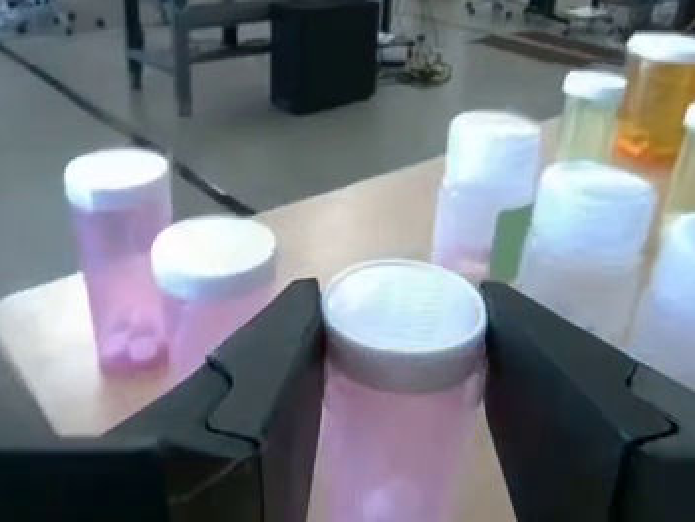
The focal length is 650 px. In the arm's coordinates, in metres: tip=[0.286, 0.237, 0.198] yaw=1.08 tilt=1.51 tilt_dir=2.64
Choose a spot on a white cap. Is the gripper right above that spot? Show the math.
White cap: at (402, 308)
Where the gripper would land: (410, 313)
Gap right in the picture ≈ -0.003 m
Gap up in the picture ≈ -0.006 m
Picture right, in the arm's axes = (cos(yaw), sin(yaw)) = (cos(1.08), sin(1.08)) = (0.471, 0.882)
Picture up, in the arm's axes = (-sin(yaw), cos(yaw)) = (-0.882, 0.471)
Move = gap right × picture right + gap up × picture up = -0.003 × (0.471, 0.882) + (-0.006) × (-0.882, 0.471) = (0.004, -0.005) m
Target = tip + move = (0.286, 0.237) + (0.004, -0.005) = (0.290, 0.232) m
Distance to move = √(0.004² + (-0.005)²) = 0.006 m
Lined up (within 0.02 m)? 0.006 < 0.02, so yes
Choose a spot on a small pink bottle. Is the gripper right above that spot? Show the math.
Small pink bottle: at (116, 177)
Where the gripper would land: (410, 313)
Gap right in the picture ≈ -0.072 m
Gap up in the picture ≈ 0.065 m
Picture right, in the arm's axes = (cos(yaw), sin(yaw)) = (cos(1.08), sin(1.08)) = (0.471, 0.882)
Picture up, in the arm's axes = (-sin(yaw), cos(yaw)) = (-0.882, 0.471)
Move = gap right × picture right + gap up × picture up = -0.072 × (0.471, 0.882) + 0.065 × (-0.882, 0.471) = (-0.091, -0.033) m
Target = tip + move = (0.286, 0.237) + (-0.091, -0.033) = (0.195, 0.204) m
Distance to move = √((-0.091)² + (-0.033)²) = 0.097 m
Lined up (within 0.02 m)? 0.097 ≥ 0.02, so no
